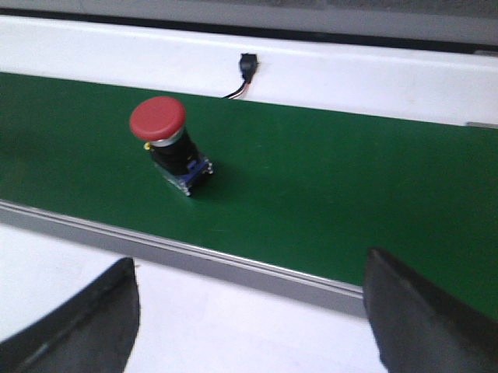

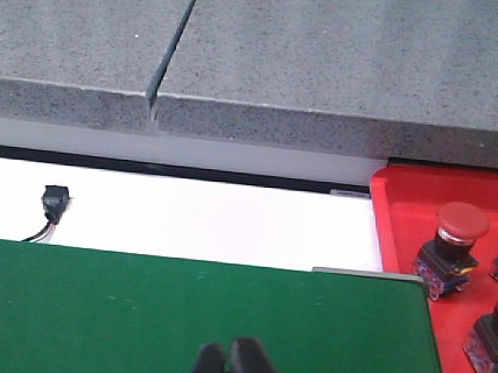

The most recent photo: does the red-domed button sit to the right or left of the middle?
right

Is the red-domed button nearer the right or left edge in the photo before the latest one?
left

